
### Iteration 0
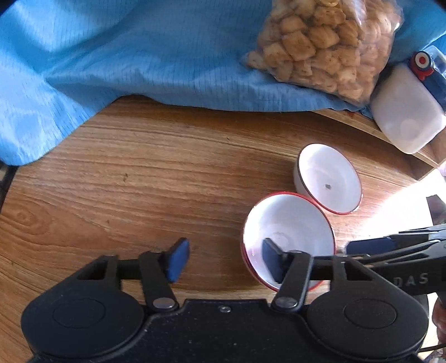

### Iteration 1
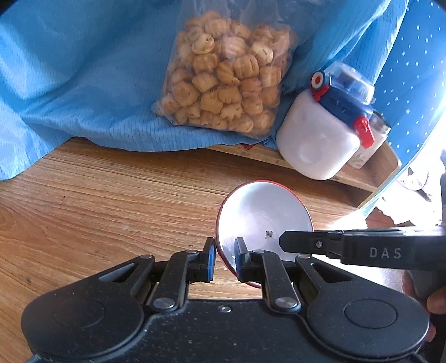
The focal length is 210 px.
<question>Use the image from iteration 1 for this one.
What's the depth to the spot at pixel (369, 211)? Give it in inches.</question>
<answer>19.4 in.</answer>
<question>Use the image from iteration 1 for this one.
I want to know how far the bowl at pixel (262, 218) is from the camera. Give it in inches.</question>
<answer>7.1 in.</answer>
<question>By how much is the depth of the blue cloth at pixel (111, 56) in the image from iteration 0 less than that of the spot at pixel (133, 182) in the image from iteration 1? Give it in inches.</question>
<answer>4.0 in.</answer>
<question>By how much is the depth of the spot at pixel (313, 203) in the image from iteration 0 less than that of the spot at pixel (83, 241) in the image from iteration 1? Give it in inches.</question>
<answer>1.1 in.</answer>
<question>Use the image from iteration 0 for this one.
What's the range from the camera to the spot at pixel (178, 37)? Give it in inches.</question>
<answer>7.6 in.</answer>
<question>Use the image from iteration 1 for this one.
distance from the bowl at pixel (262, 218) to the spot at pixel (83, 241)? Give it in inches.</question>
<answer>8.2 in.</answer>
